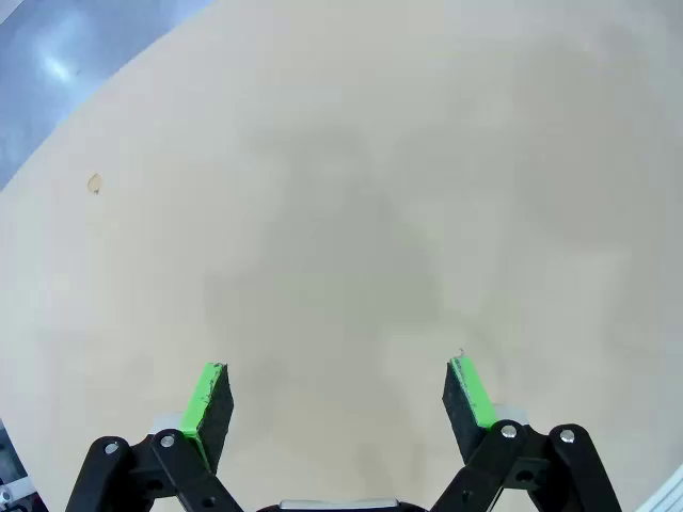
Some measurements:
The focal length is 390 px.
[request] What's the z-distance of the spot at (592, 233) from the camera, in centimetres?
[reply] 24.2
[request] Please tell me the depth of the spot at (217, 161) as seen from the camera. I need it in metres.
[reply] 0.277
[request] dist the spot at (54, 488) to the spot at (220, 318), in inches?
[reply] 10.8
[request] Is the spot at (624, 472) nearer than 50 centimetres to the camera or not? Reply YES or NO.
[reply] YES
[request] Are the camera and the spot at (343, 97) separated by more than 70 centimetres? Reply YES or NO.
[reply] NO
